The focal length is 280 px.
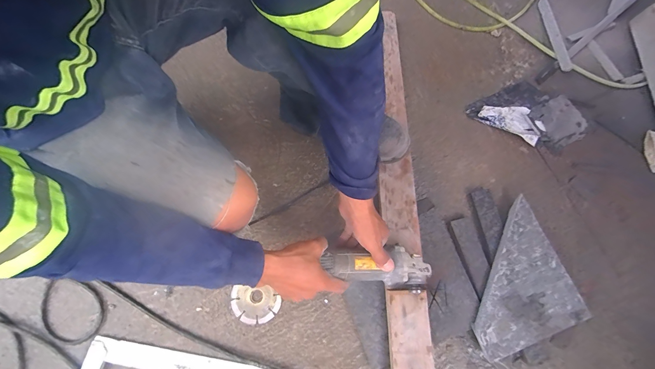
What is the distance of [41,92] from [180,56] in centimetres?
54.1

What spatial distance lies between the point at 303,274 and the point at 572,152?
2.360ft

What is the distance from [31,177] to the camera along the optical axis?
253 mm

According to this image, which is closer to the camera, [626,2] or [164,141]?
[164,141]

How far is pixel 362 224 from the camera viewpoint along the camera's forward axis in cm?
45.7

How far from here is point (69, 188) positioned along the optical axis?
30.1 centimetres

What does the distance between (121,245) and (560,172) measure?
0.88 meters

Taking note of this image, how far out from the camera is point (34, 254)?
0.26m

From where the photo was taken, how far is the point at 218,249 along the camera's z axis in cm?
36.9

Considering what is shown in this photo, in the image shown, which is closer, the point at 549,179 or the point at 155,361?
the point at 155,361

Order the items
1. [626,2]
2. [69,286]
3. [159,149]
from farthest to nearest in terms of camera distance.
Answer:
[626,2] > [69,286] > [159,149]

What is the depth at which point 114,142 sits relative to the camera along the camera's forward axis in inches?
13.51

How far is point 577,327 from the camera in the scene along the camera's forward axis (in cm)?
56.2

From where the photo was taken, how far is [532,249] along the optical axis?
1.933ft

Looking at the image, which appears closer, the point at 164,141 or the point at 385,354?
the point at 164,141

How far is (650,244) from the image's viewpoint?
2.054 ft

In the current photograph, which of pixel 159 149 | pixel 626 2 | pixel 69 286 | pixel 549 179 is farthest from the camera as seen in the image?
pixel 626 2

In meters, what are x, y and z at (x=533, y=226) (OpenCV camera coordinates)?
(0.449, 0.092, 0.601)

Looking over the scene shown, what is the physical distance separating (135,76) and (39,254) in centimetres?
24.2

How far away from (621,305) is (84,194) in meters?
0.99

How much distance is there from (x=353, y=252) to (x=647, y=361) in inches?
25.88

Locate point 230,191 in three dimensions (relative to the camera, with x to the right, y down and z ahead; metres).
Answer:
(-0.136, 0.010, 0.387)

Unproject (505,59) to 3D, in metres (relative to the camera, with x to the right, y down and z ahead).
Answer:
(0.493, -0.346, 0.764)
